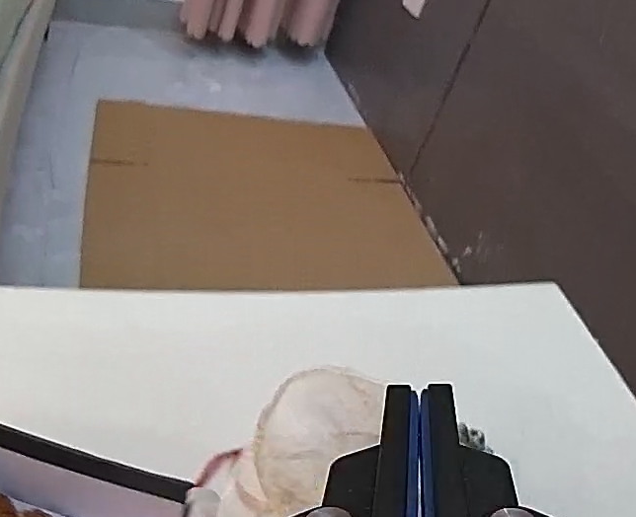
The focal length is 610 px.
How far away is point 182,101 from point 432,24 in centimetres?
59.7

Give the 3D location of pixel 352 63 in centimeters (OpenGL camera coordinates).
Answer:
(8.4, 53.2, -160.7)

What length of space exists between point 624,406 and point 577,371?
40mm

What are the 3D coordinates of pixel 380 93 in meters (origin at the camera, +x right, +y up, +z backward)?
(0.149, 0.407, -1.456)

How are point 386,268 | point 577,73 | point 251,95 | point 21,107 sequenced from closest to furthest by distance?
point 577,73 → point 21,107 → point 386,268 → point 251,95

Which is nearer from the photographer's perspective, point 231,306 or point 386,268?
point 231,306

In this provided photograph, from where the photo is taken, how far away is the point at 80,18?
5.063ft

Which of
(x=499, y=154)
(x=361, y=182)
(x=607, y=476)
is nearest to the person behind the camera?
(x=607, y=476)

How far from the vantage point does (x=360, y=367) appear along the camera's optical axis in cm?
33.0

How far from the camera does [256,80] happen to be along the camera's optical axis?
1.552 metres

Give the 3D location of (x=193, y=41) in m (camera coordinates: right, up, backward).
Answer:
(-0.369, 0.607, -1.632)

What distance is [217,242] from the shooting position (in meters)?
1.048

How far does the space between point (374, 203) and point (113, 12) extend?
0.965 meters

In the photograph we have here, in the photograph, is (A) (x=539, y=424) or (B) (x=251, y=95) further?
(B) (x=251, y=95)

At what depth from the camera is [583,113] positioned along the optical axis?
0.841 m

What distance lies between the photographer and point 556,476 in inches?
11.90

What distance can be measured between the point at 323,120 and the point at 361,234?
1.409 ft

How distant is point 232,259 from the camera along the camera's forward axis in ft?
3.363

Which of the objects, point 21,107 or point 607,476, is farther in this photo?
point 21,107

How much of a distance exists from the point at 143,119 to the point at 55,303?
1.052 metres

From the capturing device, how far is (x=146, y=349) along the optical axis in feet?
0.988

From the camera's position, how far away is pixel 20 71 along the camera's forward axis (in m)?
0.858

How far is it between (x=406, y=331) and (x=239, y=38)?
153.1 centimetres
